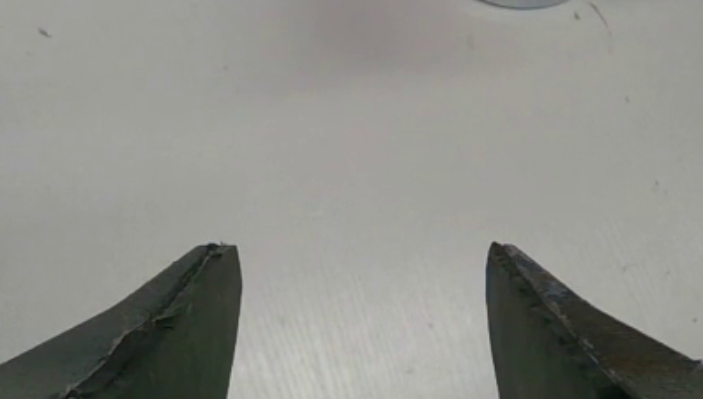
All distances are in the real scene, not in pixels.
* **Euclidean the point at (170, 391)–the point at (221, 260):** 3.3 centimeters
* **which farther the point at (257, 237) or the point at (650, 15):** The point at (650, 15)
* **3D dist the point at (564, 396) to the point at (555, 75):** 38.3 centimeters
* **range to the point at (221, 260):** 13.1 centimeters
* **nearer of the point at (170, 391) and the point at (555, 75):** The point at (170, 391)
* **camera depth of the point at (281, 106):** 39.8 centimeters
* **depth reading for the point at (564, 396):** 9.0 centimeters
